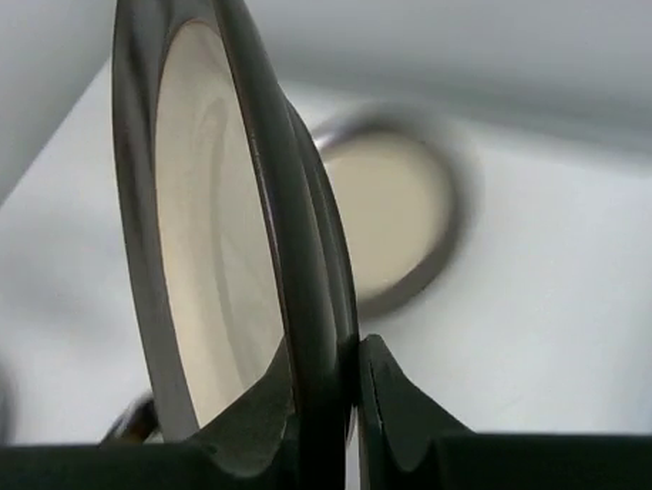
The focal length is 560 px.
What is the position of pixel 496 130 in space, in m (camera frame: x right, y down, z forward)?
(0.168, -0.113, 0.552)

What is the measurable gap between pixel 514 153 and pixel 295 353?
0.481 m

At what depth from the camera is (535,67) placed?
1.724 ft

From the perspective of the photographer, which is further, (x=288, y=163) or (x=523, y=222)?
(x=523, y=222)

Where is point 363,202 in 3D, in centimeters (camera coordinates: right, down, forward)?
(3.7, -4.1, 55.3)

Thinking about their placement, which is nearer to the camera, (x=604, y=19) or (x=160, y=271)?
(x=160, y=271)

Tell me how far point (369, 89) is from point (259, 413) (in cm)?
58.9

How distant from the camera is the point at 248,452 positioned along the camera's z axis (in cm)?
7.2

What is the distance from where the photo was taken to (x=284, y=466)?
0.224ft

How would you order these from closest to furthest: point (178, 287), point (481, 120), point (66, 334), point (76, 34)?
point (178, 287)
point (481, 120)
point (66, 334)
point (76, 34)

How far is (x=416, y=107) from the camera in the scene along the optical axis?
1.974 feet

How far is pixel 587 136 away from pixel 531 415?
0.879 feet

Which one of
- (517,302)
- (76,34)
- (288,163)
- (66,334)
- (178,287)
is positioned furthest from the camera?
(76,34)

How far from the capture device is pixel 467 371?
45.0 centimetres

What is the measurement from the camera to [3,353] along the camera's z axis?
2.084 ft

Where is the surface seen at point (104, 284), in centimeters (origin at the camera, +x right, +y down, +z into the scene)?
(-24.7, 4.4, 63.2)

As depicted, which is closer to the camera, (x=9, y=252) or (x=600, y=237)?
(x=600, y=237)

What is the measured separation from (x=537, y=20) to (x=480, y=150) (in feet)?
0.408

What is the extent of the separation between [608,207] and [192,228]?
384mm

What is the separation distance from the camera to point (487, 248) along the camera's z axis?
49.3 centimetres

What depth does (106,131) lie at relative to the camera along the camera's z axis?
29.99 inches

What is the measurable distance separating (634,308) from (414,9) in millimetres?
335

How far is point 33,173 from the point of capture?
2.544 ft
